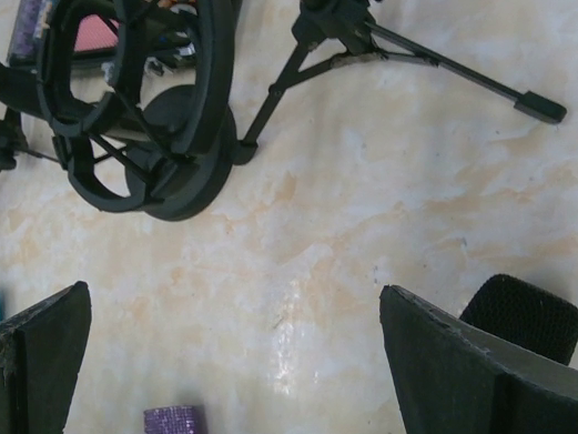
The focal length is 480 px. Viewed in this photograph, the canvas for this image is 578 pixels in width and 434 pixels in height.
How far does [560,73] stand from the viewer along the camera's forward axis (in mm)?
251

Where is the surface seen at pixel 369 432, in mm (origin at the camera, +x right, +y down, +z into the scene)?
(44, 119, 267)

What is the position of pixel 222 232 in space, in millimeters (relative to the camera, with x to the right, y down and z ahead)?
(-49, 11, 347)

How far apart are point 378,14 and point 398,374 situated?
0.248 m

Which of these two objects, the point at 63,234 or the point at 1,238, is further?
the point at 1,238

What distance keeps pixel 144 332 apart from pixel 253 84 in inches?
8.24

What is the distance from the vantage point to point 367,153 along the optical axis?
0.298 m

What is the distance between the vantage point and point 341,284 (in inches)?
11.51

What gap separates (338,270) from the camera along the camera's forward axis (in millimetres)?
295

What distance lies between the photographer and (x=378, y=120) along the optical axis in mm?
298

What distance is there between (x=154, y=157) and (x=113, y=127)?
18 millimetres

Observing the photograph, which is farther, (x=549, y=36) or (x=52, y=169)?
(x=52, y=169)

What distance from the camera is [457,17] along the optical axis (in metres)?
0.284

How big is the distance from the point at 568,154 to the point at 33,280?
1.519 feet

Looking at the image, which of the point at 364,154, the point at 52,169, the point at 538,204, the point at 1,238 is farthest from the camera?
the point at 1,238

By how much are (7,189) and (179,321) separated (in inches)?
12.46

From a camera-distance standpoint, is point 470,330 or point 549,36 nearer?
point 470,330

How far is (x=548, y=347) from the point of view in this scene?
200mm

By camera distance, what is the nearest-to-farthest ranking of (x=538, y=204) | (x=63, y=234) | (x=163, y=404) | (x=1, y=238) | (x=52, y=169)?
(x=538, y=204)
(x=163, y=404)
(x=63, y=234)
(x=52, y=169)
(x=1, y=238)

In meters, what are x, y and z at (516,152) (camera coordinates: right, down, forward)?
(0.115, -0.033, 0.255)

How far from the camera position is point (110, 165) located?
430mm

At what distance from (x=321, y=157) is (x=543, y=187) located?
127 millimetres

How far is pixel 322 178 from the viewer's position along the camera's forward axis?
31.2 centimetres
